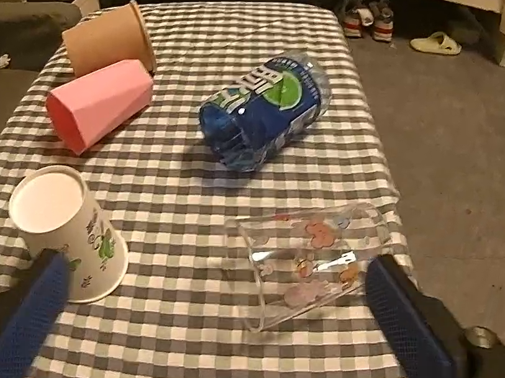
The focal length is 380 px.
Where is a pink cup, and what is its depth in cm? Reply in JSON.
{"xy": [89, 107], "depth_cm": 32.0}
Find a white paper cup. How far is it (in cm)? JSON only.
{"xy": [54, 211], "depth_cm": 21.3}
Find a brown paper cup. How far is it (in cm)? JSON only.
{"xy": [113, 37], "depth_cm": 37.7}
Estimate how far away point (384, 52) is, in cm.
139.6
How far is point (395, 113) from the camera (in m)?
1.146
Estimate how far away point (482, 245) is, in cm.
78.8
